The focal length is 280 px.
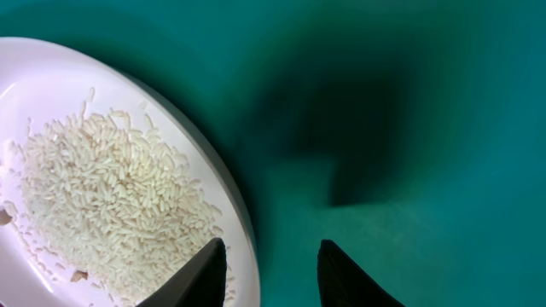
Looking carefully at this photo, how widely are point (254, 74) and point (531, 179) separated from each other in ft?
0.334

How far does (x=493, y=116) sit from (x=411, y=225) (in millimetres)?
48

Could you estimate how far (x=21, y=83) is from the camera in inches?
5.11

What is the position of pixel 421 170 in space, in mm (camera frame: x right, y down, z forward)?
(55, 7, 100)

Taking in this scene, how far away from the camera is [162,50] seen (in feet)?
0.364

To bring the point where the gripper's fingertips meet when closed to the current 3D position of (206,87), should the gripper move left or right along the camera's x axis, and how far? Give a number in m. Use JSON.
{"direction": "left", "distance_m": 0.026}

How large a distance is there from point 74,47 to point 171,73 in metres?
0.048

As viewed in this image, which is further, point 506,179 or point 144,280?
point 144,280

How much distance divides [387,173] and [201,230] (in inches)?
3.32

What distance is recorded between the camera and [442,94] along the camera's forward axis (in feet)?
0.297

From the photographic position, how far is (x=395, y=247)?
0.368 ft

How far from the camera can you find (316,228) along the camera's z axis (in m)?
0.119

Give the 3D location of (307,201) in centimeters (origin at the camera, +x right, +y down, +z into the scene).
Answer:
(1.5, 2.1, 11.6)

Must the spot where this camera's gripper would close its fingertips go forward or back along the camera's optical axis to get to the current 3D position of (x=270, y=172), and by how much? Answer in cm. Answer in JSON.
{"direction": "forward", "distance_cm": 2.1}

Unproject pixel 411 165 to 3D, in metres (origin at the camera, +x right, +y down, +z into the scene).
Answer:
(0.051, 0.005, 0.100)

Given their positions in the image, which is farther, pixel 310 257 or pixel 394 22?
pixel 310 257

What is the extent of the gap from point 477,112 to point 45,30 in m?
0.176

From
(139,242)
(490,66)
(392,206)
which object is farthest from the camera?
(139,242)

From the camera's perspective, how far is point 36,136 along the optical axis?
0.138 m

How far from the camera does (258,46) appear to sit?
0.101m

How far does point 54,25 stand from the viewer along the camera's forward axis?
120 millimetres

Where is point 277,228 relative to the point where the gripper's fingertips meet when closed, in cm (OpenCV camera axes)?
(0.3, -0.1, 2.9)

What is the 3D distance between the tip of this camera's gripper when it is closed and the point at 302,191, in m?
0.030

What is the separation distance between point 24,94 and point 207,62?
9.7 centimetres

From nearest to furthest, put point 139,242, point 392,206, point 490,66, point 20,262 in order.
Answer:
1. point 490,66
2. point 392,206
3. point 139,242
4. point 20,262

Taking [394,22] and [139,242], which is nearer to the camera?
[394,22]

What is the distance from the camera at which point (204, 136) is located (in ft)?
0.387
